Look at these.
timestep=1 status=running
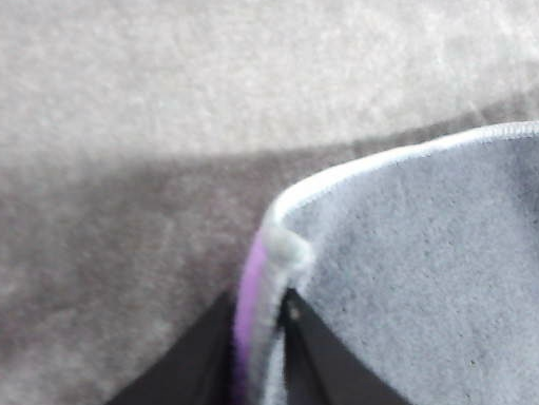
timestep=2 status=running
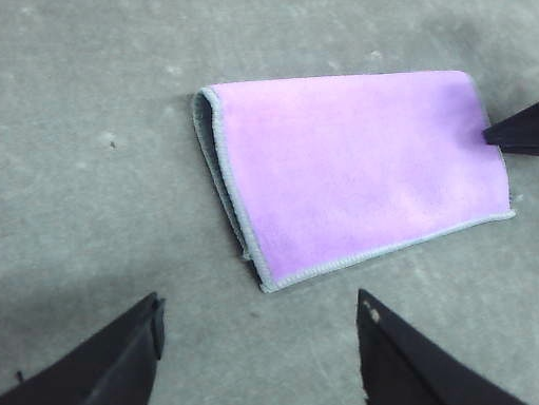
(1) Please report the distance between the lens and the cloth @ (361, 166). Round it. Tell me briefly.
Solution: Approximately 33 centimeters.
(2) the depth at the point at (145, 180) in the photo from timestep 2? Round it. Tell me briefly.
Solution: I'd say 27 centimeters.
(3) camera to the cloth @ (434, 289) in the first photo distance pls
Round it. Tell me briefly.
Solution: The cloth @ (434, 289) in the first photo sits about 18 centimeters away.
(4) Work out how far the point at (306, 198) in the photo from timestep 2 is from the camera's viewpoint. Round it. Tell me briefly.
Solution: Roughly 30 centimeters.
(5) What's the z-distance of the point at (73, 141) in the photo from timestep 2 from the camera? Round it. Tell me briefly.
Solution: Its depth is about 26 centimeters.
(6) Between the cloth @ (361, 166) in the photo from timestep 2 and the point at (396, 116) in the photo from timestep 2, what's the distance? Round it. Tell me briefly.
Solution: Close to 6 centimeters.
